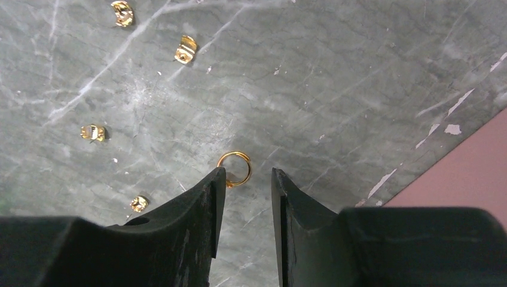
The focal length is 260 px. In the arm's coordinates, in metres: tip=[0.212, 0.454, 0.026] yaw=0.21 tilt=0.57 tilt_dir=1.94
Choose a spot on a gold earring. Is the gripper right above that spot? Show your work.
Gold earring: at (187, 48)
Going straight down, the gripper lands at: (251, 163)
Gap right in the picture ≈ -0.033 m
Gap up in the picture ≈ 0.069 m
Picture right, in the arm's axes = (cos(yaw), sin(yaw)) = (cos(0.21), sin(0.21)) = (0.978, 0.208)
Picture up, in the arm's axes = (-sin(yaw), cos(yaw)) = (-0.208, 0.978)
Move = gap right × picture right + gap up × picture up = -0.033 × (0.978, 0.208) + 0.069 × (-0.208, 0.978) = (-0.047, 0.061) m
Target = tip + move = (0.212, 0.454) + (-0.047, 0.061) = (0.165, 0.515) m
Length of the move = √((-0.047)² + 0.061²) = 0.077 m
Lined up (within 0.02 m)? 0.077 ≥ 0.02, so no
